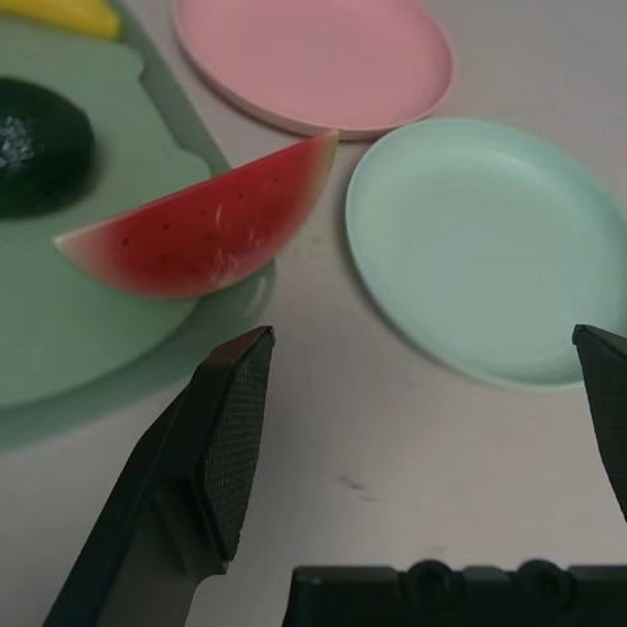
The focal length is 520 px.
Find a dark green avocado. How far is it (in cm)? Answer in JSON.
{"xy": [33, 143], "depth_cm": 22.3}
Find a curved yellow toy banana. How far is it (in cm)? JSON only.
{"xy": [92, 22], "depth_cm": 31.4}
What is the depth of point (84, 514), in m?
0.195
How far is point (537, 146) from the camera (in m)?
0.341
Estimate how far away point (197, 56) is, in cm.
31.7
